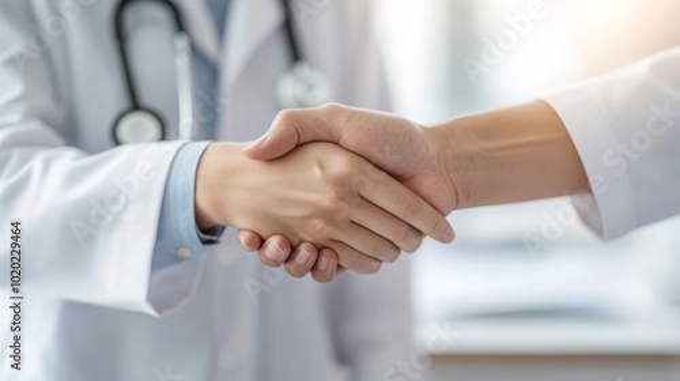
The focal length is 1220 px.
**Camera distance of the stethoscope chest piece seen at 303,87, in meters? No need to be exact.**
0.97 m

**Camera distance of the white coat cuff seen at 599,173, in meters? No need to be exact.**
0.88 m

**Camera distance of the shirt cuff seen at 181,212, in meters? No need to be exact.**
0.86 m

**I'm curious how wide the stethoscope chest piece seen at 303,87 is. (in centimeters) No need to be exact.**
4 cm

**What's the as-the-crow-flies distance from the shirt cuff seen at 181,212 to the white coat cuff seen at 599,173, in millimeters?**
302 mm

